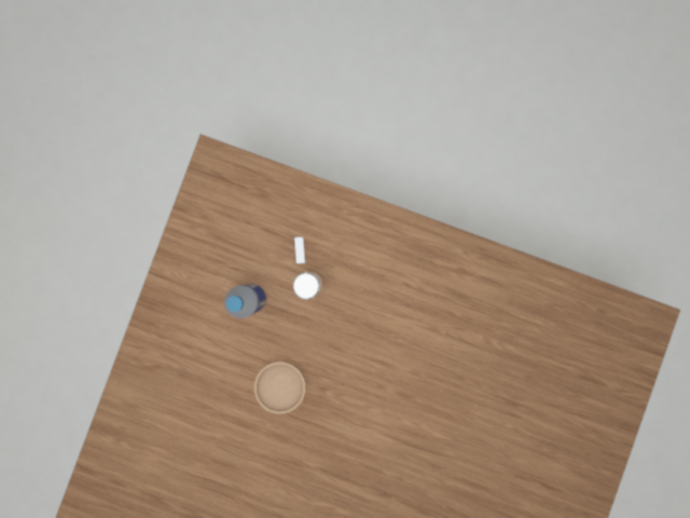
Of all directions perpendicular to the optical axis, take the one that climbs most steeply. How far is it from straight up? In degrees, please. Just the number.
89
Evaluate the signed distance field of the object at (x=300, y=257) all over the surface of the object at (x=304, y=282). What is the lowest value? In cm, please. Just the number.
2.4
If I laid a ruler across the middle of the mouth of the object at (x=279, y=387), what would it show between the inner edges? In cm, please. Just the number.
10.4
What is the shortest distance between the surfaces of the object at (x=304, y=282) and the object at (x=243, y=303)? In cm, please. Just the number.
7.9
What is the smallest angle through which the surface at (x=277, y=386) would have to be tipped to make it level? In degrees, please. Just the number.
2
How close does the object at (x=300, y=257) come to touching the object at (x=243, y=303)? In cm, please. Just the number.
9.9
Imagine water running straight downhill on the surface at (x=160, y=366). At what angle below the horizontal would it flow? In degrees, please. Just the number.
0
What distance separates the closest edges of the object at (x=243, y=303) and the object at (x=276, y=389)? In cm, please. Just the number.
11.7
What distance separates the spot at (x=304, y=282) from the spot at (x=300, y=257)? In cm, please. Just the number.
12.3
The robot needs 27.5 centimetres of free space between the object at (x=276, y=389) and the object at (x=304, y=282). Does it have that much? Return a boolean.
False
